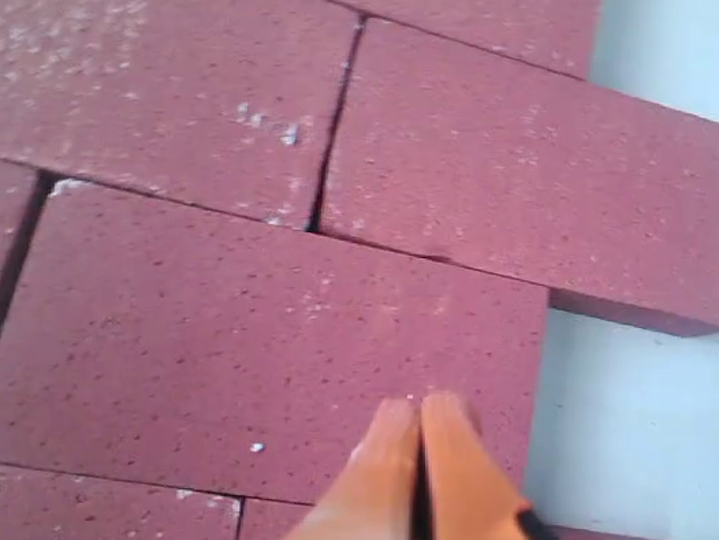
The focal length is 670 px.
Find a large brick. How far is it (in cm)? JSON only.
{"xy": [178, 335], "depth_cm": 29.7}
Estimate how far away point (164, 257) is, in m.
0.30
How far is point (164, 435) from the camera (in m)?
0.29
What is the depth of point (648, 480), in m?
0.39
